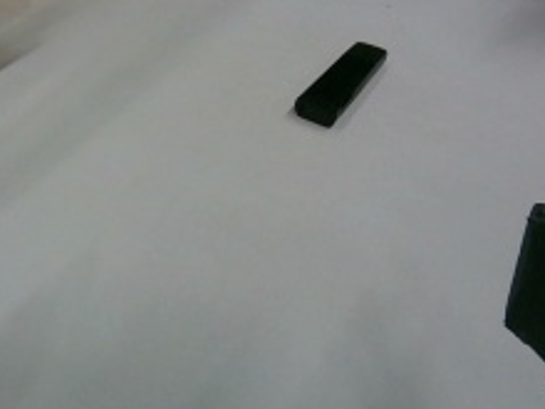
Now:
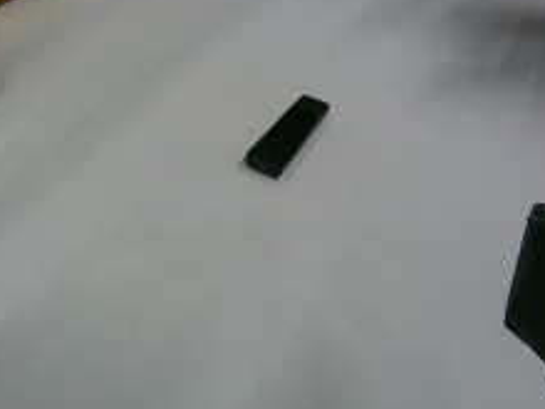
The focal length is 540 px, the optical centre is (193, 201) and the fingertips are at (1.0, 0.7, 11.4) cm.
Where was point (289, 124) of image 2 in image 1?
[342, 71]
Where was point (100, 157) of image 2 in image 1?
[137, 109]
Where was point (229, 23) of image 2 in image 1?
out of view
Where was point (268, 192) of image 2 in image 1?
[320, 141]
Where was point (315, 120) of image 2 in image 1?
[372, 66]
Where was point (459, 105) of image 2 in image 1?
[535, 50]
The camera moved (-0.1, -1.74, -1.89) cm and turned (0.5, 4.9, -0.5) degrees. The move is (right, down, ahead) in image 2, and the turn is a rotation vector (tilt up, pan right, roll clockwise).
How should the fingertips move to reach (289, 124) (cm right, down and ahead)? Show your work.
In image 1: (342, 71)
Lens distortion: small
Corrected for the turn = (342, 71) rotated by (-0.5, -4.9, 0.5) degrees = (294, 80)
Shift in y = 80 - 124 = -44 px
Pixels from centre = 80 - 201 = -121 px
Depth = (focal length * move down - pixels from centre * move ahead) / shift = (540 * (-1.74) - (-121) * (-1.89)) / (-44) = (-939.6 - 228.69) / (-44) = -1168.29 / (-44) = 26.6 cm
Right of the camera = (x - centre x) * depth / focal length = (289 - 193) * 26.6 / 540 = 4.7 cm
Down from the camera = (y - centre y) * depth / focal length = (124 - 201) * 26.6 / 540 = -3.8 cm
From the fingertips = (right, down, depth) - fingertips = (4.7, -3.8, 26.6) - (1.0, 0.7, 11.4) = (3.7, -4.5, 15.2) cm
Would the fingertips close on that exact spot? no
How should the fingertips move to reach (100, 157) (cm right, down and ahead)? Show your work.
In image 1: (137, 109)
Lens distortion: small
Corrected for the turn = (137, 109) rotated by (-0.5, -4.9, 0.5) degrees = (91, 112)
Shift in y = 112 - 157 = -45 px
Pixels from centre = 112 - 201 = -89 px
Depth = (focal length * move down - pixels from centre * move ahead) / shift = (540 * (-1.74) - (-89) * (-1.89)) / (-45) = (-939.6 - 168.21) / (-45) = -1107.81 / (-45) = 24.6 cm
Right of the camera = (x - centre x) * depth / focal length = (100 - 193) * 24.6 / 540 = -4.2 cm
Down from the camera = (y - centre y) * depth / focal length = (157 - 201) * 24.6 / 540 = -2.0 cm
From the fingertips = (right, down, depth) - fingertips = (-4.2, -2.0, 24.6) - (1.0, 0.7, 11.4) = (-5.2, -2.7, 13.2) cm
Would the fingertips close on that exact spot? no
